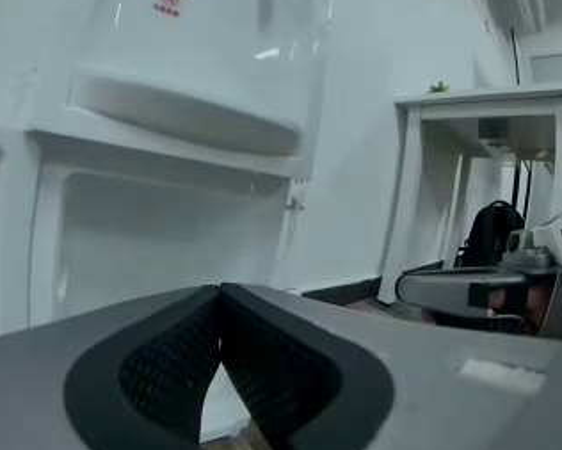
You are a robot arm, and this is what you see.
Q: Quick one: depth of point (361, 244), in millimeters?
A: I'd say 965 millimeters.
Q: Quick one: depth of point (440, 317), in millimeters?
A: I'd say 231 millimeters.
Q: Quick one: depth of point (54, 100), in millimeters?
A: I'd say 137 millimeters.
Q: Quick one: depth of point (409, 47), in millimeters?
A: I'd say 963 millimeters.
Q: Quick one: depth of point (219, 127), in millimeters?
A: I'd say 209 millimeters.
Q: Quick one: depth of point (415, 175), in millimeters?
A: I'd say 958 millimeters.
